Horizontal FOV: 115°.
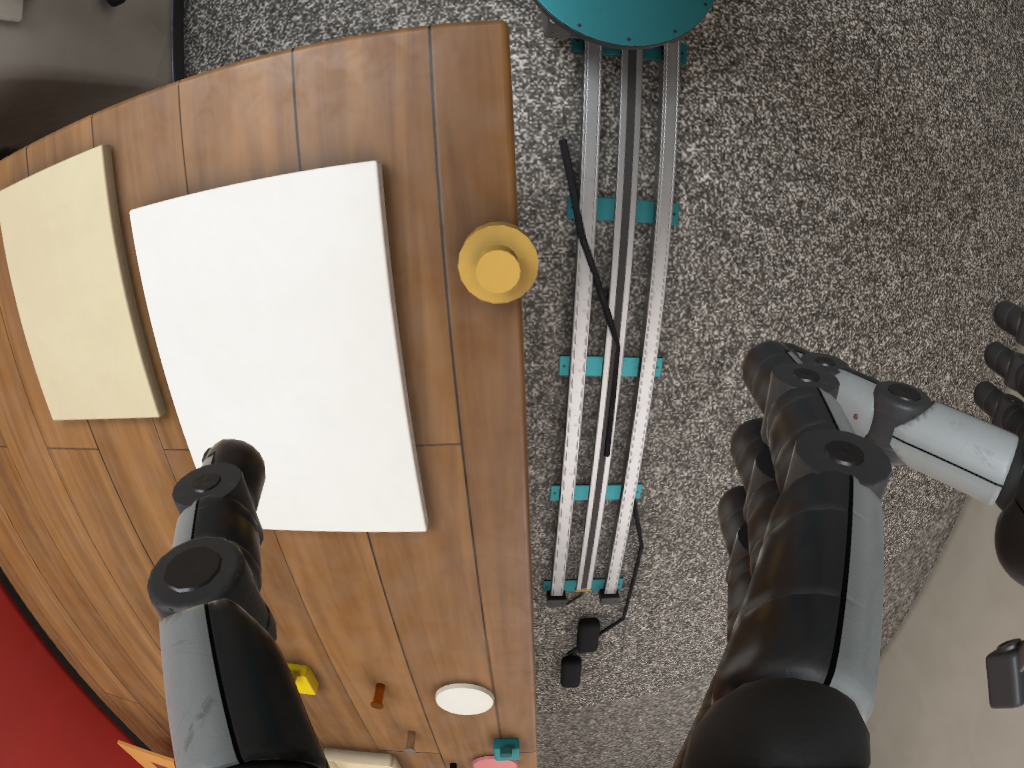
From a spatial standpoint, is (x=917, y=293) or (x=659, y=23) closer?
(x=659, y=23)

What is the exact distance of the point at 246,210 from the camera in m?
0.41

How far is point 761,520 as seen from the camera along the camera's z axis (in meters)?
0.10

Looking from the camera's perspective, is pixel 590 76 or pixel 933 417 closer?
pixel 933 417

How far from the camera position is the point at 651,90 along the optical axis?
1.12m

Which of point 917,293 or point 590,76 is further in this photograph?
point 917,293

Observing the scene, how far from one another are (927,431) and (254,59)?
21.64 inches

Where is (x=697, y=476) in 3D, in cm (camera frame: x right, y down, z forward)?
(61.4, 30.6, 159.6)

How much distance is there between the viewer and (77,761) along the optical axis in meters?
0.79

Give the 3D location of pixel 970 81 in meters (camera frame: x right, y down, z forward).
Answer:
(1.566, -1.033, 1.012)

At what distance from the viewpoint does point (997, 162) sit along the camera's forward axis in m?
1.12

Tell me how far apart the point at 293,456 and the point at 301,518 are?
0.291 feet

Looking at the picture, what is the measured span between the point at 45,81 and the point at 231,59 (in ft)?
1.82

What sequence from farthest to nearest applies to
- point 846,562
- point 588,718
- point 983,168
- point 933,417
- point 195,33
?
point 588,718
point 983,168
point 195,33
point 933,417
point 846,562

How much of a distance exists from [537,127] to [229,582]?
1.28 meters

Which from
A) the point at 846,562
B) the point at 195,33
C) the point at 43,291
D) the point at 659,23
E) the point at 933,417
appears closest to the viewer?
the point at 846,562

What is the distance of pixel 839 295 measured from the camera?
1343 millimetres

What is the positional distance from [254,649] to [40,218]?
651 millimetres

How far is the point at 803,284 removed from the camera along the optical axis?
1.33 metres

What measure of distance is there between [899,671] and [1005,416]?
3.21 m

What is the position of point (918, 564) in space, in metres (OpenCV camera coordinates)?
(2.067, 0.918, 1.903)

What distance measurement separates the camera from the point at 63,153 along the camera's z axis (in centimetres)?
38.2

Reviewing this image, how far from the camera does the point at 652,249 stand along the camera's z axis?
1.26 m
